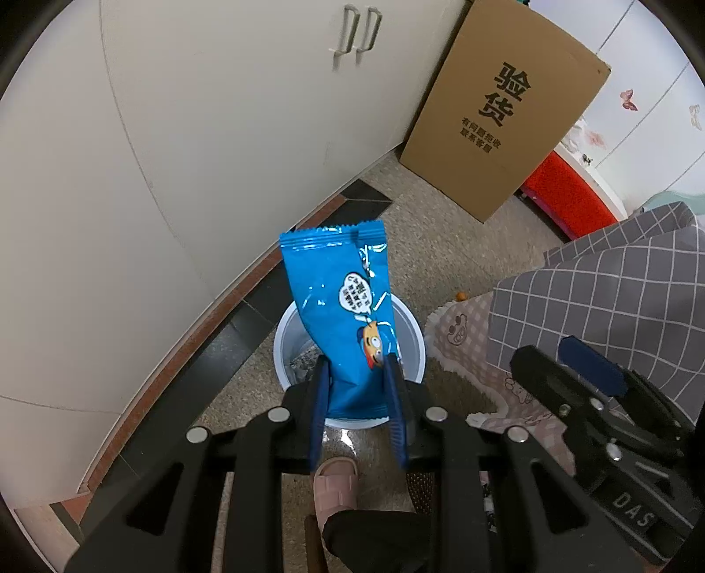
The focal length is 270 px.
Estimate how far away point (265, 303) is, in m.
0.69
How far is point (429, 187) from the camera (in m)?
0.99
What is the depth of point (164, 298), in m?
0.39
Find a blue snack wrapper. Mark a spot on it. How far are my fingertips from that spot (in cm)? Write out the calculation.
Where the fingertips would meet: at (353, 365), depth ≈ 13.1 cm
Blue snack wrapper: at (344, 309), depth ≈ 12.3 cm
Ahead = object depth − fingertip depth = 12.3 − 13.1 = -0.8 cm
Right of the fingertips ≈ -0.4 cm
Down from the fingertips ≈ -2.8 cm
Total distance = √(ahead² + right² + down²) = √((-0.8)² + (-0.4)² + (-2.8)²) = 2.9 cm
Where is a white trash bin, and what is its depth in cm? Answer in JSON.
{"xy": [412, 348], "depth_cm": 46.3}
